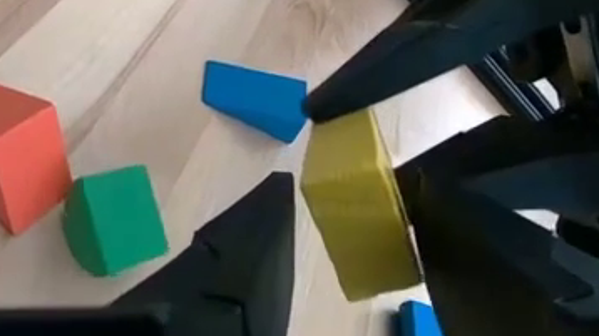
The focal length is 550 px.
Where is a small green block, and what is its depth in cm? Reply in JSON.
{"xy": [114, 226], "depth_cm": 20.7}
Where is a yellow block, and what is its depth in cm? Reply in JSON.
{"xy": [348, 174], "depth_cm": 9.6}
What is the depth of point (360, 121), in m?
0.123
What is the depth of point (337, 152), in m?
0.107
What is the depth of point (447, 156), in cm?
15.5
